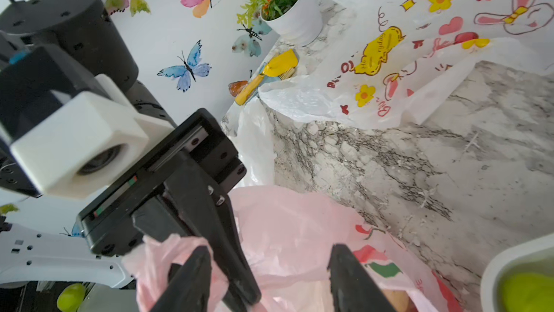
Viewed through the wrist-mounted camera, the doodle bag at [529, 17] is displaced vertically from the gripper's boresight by 6 cm up.
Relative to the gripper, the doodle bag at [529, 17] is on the right.
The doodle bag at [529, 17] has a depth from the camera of 31 cm.
